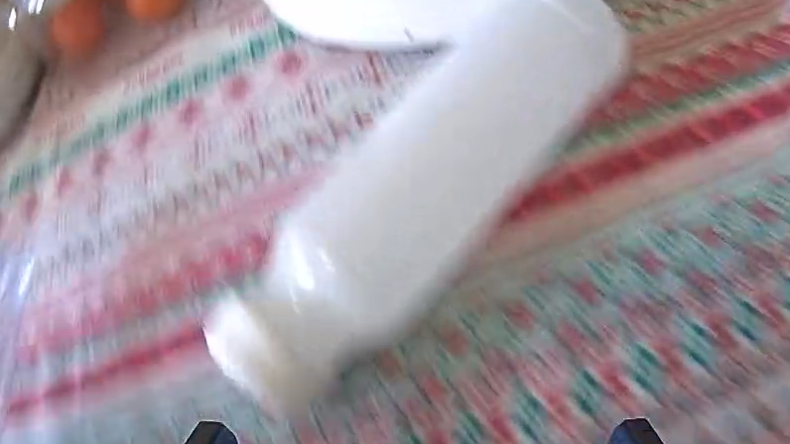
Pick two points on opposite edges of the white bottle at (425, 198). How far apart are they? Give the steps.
Real span ≈ 4.7 cm
Edges: (362, 139), (476, 246)
Span in pixels = sqrt((476 - 362)^2 + (246 - 139)^2) = 156 px
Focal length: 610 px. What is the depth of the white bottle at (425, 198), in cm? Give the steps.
Distance = focal length * real span / span in pixels = 610 * 4.7 / 156 = 18.4 cm
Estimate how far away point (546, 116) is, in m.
0.19
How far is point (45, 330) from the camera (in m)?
0.24
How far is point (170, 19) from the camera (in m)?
0.33
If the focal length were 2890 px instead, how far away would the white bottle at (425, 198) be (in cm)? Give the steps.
Distance = focal length * real span / span in pixels = 2890 * 4.7 / 156 = 87.1 cm
